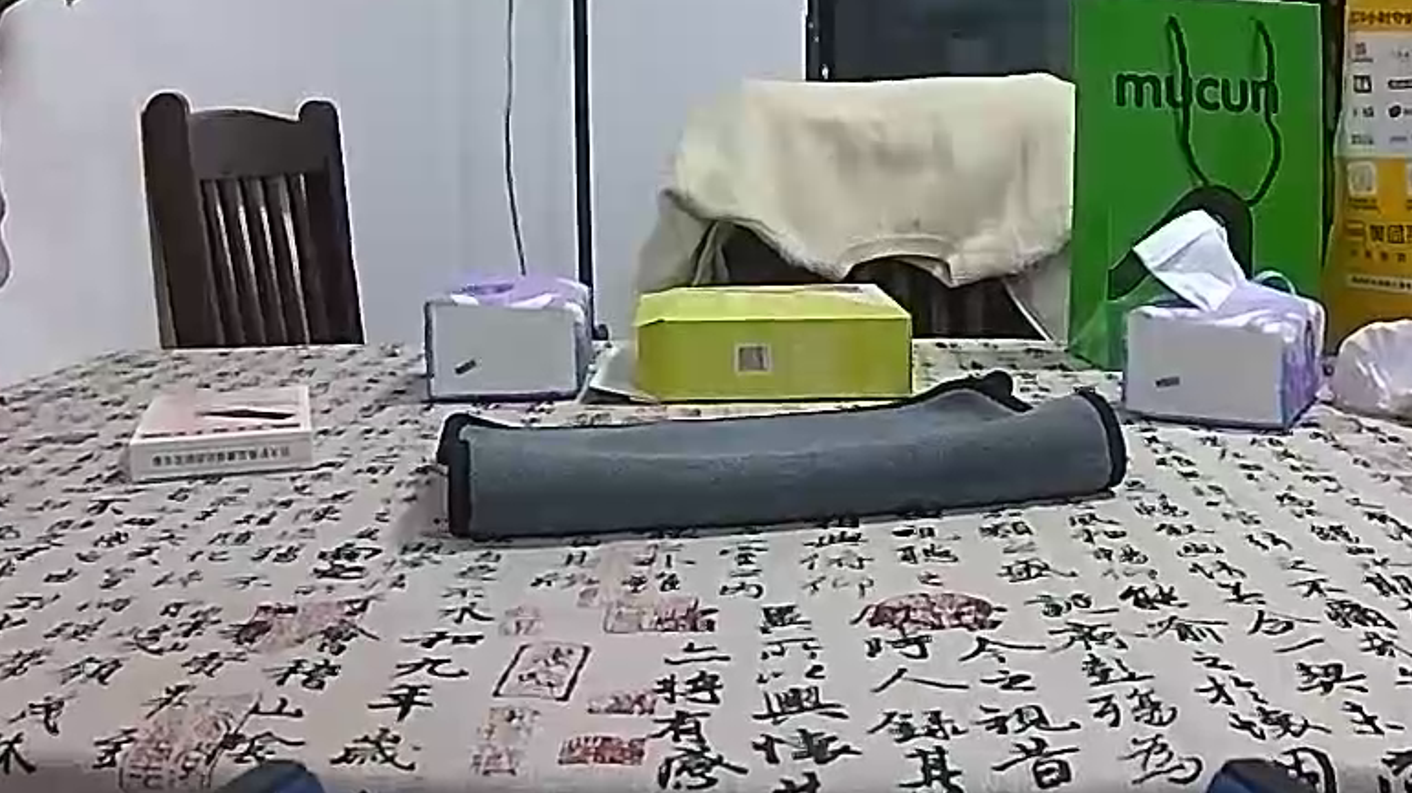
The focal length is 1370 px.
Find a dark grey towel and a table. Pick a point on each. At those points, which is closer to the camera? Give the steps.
Dark grey towel: pixel (777, 466), depth ≈ 55.7 cm
Table: pixel (960, 682), depth ≈ 39.3 cm
Compare the depths: 39.3 < 55.7
Closer: table
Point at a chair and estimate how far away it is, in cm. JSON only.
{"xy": [249, 242], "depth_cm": 137.0}
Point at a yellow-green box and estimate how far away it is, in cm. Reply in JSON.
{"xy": [771, 343], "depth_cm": 82.7}
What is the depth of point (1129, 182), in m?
0.94
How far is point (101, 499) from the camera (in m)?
0.60
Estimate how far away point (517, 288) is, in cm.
86.1
